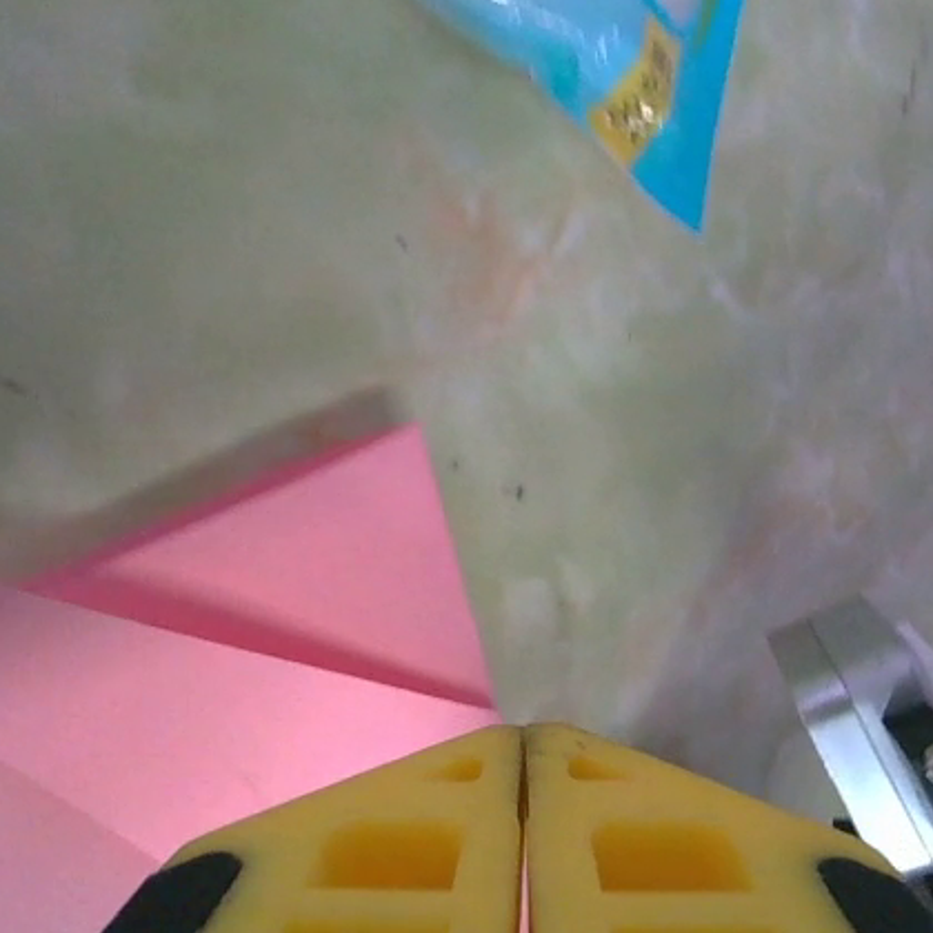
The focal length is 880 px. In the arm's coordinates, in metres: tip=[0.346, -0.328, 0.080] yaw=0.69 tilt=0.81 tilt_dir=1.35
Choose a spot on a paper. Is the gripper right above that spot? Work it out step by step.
Paper: at (249, 663)
Where the gripper would land: (280, 601)
Gap right in the image ≈ -0.004 m
Gap up in the image ≈ -0.010 m
Image right, in the arm's axes = (cos(yaw), sin(yaw)) = (cos(0.69), sin(0.69)) = (0.771, 0.637)
Image up, in the arm's axes = (-sin(yaw), cos(yaw)) = (-0.637, 0.771)
Move = gap right · image right + gap up · image up = -0.004 · (0.771, 0.637) + (-0.010) · (-0.637, 0.771) = (0.003, -0.010) m
Goal = tip + move = (0.346, -0.328) + (0.003, -0.010) = (0.349, -0.338) m
Distance to move = √(0.003² + (-0.010)²) = 0.010 m
Lined up (within 0.02 m)? 0.010 < 0.02, so yes
